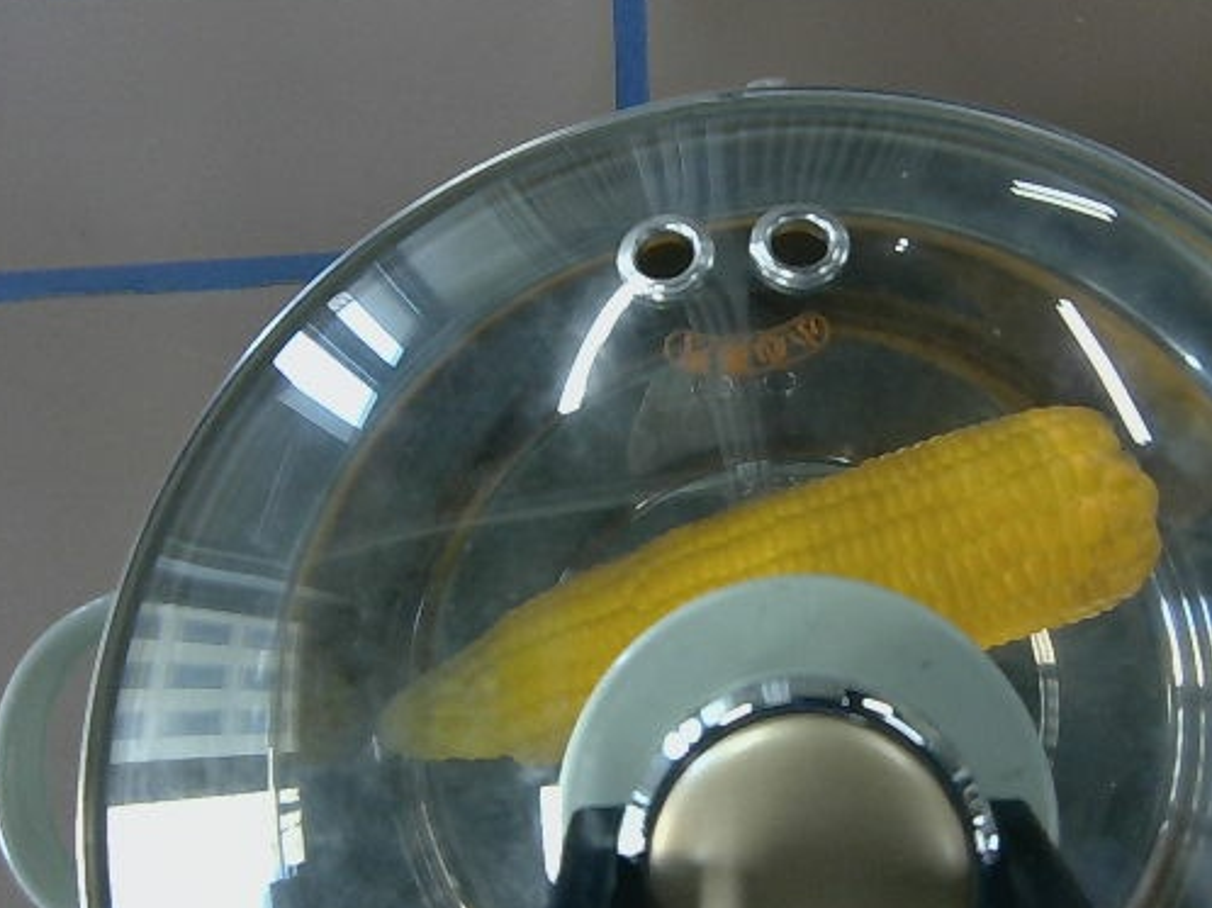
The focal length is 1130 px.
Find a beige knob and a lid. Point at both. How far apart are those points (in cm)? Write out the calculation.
Beige knob: at (814, 875), depth: about 13.7 cm
Lid: at (677, 310), depth: about 24.6 cm
Gap across the image: about 8.4 cm
Depth gap = 24.6 - 13.7 = 10.9 cm
Distance = sqrt(gap across the image^2 + depth gap^2) = sqrt(8.4^2 + 10.9^2) = 13.8 cm
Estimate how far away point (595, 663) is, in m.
0.235
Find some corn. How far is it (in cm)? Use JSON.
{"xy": [1013, 524], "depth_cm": 23.2}
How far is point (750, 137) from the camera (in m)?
0.223
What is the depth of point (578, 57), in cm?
34.8
